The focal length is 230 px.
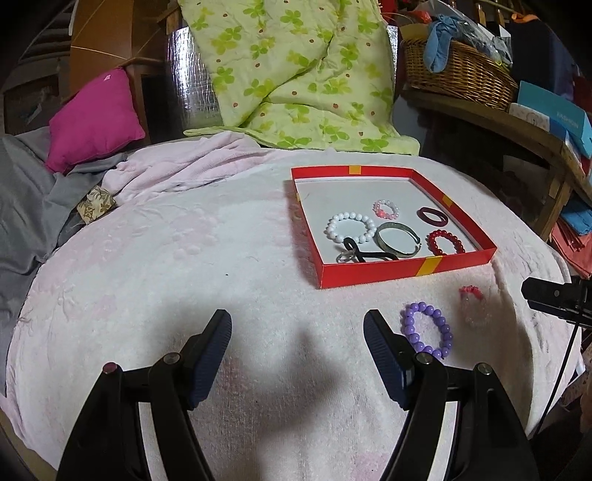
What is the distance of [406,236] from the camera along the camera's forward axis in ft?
0.910

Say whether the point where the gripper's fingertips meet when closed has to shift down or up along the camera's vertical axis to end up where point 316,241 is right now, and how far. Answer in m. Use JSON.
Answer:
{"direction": "up", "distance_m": 0.049}

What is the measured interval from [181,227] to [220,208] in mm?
72

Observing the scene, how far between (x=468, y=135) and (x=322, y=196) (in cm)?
98.1

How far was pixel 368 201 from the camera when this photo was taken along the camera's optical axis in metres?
0.348

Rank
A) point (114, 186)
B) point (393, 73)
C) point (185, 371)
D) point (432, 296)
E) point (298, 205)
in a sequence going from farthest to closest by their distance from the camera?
point (393, 73) → point (114, 186) → point (298, 205) → point (432, 296) → point (185, 371)

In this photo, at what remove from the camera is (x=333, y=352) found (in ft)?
0.571

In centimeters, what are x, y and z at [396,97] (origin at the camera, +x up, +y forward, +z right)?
(73.7, 80.1, 47.5)

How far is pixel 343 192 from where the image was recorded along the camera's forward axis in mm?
371

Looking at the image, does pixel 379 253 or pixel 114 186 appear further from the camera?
pixel 114 186

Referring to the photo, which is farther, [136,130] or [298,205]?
[136,130]

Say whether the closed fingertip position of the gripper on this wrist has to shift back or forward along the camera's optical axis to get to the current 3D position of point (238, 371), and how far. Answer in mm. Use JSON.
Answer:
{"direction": "forward", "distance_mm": 32}

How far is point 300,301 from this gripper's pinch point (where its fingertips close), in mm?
86

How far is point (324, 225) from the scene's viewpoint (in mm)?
298

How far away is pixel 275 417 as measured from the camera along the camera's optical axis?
135 mm

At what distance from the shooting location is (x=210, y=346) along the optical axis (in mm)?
86

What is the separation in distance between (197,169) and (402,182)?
458mm

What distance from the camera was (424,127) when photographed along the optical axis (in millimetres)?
891

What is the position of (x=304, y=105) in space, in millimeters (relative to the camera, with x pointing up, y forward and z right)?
(548, 711, 34)

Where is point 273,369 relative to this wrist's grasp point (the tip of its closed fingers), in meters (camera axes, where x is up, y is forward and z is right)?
(-0.058, 0.034, -0.018)

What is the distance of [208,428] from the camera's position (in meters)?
0.123

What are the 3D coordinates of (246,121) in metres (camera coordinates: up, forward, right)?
(0.523, 0.771, -0.193)

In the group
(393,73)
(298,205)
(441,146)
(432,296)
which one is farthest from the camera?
(441,146)

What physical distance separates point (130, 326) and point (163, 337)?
4.8 cm

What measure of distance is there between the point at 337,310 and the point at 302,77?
2.929 ft

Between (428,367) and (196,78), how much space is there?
1114mm
